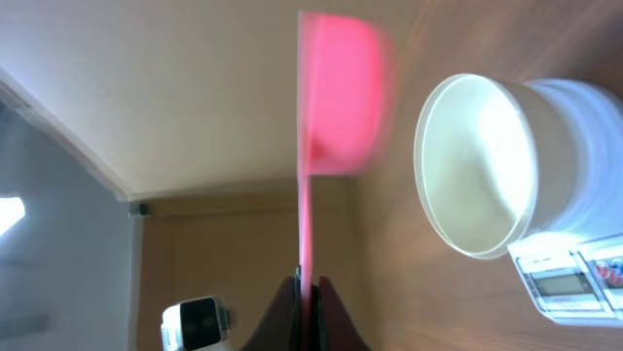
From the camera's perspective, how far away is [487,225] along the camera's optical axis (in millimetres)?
326

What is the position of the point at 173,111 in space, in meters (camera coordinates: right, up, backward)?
(-0.294, 0.139, -0.687)

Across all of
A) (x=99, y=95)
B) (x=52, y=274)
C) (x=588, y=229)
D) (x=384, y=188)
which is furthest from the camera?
(x=52, y=274)

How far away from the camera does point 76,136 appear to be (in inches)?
28.18

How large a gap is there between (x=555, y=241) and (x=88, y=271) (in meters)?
2.19

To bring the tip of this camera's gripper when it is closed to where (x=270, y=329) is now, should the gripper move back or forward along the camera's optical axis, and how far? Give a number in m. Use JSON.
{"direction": "back", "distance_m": 0.032}

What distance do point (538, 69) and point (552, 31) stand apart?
0.116ft

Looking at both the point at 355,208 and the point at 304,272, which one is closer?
the point at 304,272

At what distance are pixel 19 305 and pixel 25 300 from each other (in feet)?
0.10

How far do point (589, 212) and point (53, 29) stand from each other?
0.71 metres

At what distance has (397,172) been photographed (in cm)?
69.4

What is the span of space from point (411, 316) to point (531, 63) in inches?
21.65

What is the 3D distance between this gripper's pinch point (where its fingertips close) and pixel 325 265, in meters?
0.97

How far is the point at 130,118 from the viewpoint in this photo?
68.7cm

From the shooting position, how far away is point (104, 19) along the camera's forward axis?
477 millimetres

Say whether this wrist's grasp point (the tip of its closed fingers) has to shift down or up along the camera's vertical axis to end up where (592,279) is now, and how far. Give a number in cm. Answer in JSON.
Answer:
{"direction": "down", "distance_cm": 5.3}

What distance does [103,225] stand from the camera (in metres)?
1.89

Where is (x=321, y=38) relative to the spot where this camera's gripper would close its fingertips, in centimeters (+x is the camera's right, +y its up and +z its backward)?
(0.5, 8.1, -1.1)

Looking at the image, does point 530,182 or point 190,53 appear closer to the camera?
point 530,182

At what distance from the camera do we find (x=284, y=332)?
0.06m

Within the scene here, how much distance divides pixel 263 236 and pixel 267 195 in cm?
13.8

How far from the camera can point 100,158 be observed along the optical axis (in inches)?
31.84

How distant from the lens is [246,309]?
96.6 centimetres

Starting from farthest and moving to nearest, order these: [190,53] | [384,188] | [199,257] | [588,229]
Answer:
[199,257] → [384,188] → [190,53] → [588,229]

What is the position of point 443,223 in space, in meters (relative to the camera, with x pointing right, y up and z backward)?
(0.149, -0.053, -0.346)

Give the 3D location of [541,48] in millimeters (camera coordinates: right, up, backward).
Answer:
(235, 127, -314)

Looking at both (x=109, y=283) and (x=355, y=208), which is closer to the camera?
(x=355, y=208)
